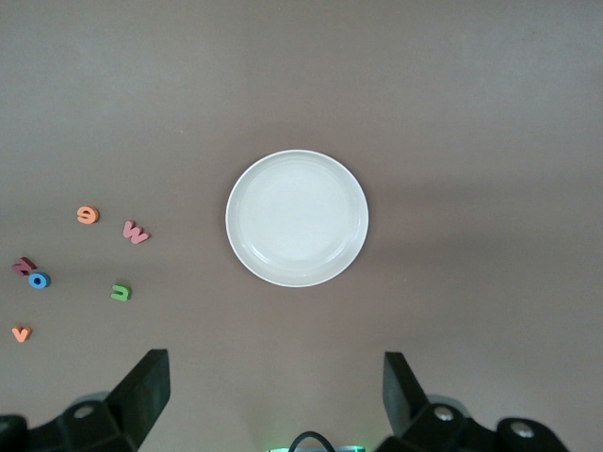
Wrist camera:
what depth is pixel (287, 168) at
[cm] 50.1 centimetres from the camera.
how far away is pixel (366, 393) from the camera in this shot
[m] Roughly 0.626 metres.
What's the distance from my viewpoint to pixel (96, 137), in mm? 490 millimetres from the camera.
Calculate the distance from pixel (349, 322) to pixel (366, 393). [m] Best guess: 0.144 metres.
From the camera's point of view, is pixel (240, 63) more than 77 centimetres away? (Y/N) N
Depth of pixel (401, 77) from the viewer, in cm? Approximately 47.9 centimetres.
